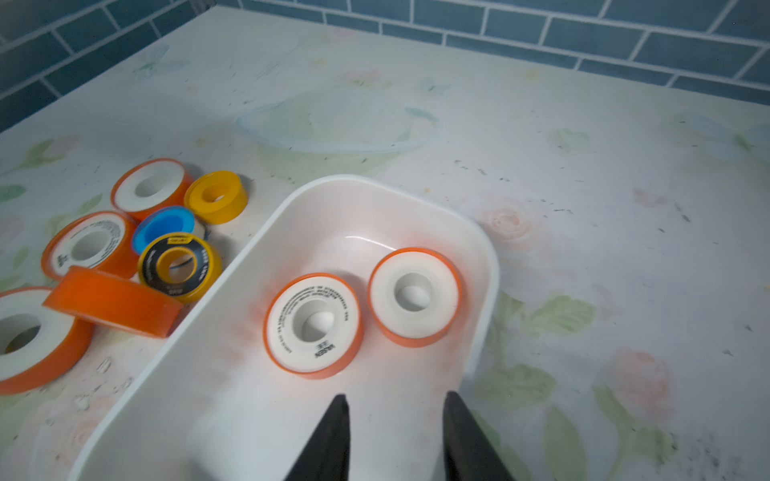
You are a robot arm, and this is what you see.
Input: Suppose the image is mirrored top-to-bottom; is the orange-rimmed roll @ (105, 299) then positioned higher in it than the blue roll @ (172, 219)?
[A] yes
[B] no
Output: A
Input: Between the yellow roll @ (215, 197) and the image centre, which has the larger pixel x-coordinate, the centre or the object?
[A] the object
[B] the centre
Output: B
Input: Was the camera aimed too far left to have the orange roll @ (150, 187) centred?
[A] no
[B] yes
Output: A
